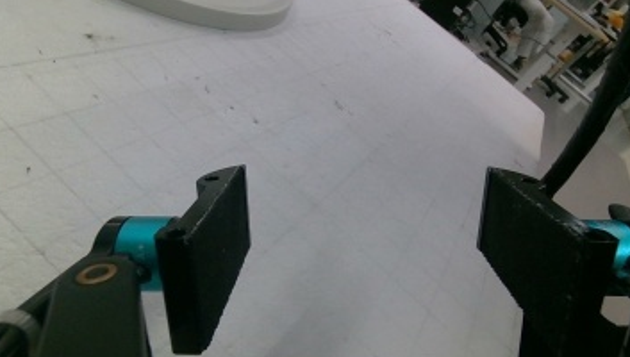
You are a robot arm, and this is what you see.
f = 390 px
Q1. What is the distance between the camera and the white mat at (352, 141)?
A1. ~243 millimetres

Q2. Depth estimate for pixel (215, 2), please.
A2. ~250 millimetres

Q3. How far away from the viewer does pixel (464, 0) sit?
A3. ~2289 millimetres

